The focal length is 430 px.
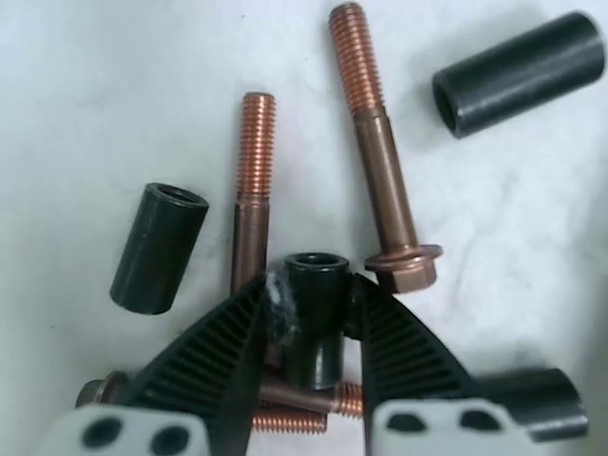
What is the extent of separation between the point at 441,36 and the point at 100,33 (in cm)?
10.0

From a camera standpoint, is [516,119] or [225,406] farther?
[516,119]

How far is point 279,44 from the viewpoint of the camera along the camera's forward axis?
0.409 ft

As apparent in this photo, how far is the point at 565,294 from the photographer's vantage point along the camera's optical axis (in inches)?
5.16

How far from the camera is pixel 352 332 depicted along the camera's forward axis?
11.8cm

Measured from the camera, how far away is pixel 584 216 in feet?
0.418

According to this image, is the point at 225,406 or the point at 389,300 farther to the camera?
the point at 389,300

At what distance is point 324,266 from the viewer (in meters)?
0.118

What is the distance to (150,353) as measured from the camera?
0.482 feet

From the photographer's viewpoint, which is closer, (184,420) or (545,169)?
(184,420)

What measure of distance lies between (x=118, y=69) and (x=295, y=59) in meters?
0.053

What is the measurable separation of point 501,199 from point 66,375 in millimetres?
156

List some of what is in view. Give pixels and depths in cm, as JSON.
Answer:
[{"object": "black sleeve", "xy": [313, 332], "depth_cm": 11.7}]

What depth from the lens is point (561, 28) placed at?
11.0 centimetres

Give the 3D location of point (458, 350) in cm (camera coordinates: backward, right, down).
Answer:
(-13.8, 4.7, 3.9)

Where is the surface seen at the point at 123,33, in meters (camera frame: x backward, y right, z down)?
(-0.126, -0.055, -0.057)

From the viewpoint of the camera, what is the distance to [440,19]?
4.83 inches

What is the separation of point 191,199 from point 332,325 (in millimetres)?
57
